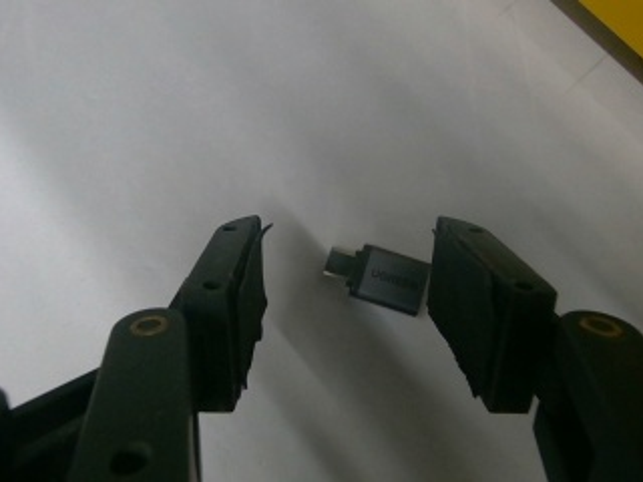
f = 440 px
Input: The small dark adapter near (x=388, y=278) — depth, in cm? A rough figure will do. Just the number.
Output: 11
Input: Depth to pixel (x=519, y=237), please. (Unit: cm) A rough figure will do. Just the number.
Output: 12
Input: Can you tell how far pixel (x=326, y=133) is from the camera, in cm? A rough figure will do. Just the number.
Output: 13
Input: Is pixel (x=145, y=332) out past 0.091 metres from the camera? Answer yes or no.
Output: no
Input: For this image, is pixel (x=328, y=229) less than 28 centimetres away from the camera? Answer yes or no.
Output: yes
